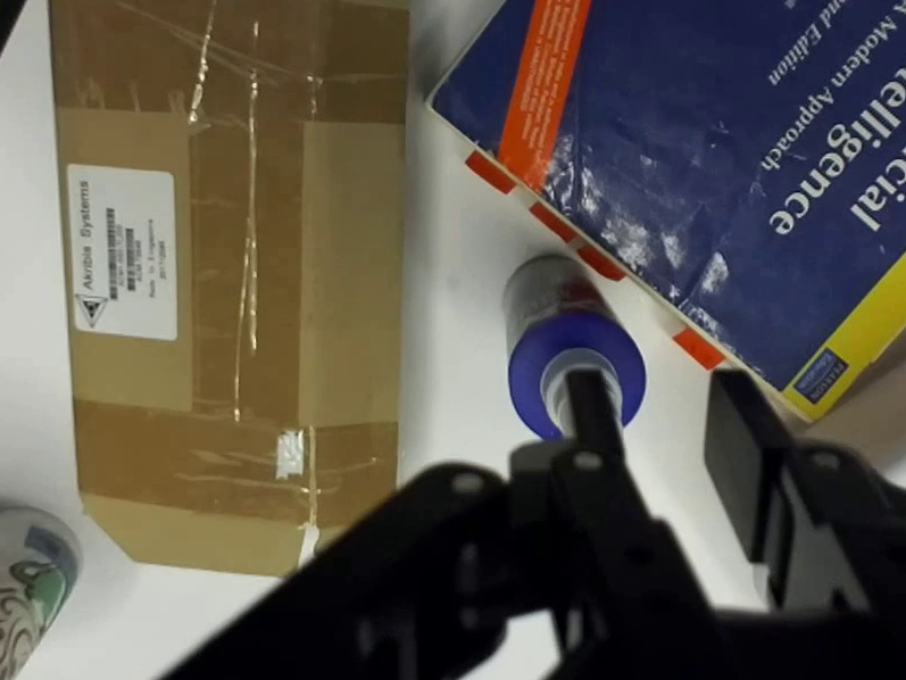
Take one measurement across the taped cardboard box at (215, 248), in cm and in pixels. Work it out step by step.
Actual size ≈ 15.1 cm
Edge pixels: (63, 248), (402, 248)
Size in pixels = 402 − 63 = 339 px
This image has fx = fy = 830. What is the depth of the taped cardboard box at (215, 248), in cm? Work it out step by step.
Depth = focal length × actual size ÷ size in pixels = 830 × 15.1 ÷ 339 = 37.0 cm
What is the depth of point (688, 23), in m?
0.37
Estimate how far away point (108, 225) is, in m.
0.37
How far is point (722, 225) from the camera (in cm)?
39.3
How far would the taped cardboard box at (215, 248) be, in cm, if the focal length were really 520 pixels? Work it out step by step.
Depth = focal length × actual size ÷ size in pixels = 520 × 15.1 ÷ 339 = 23.2 cm
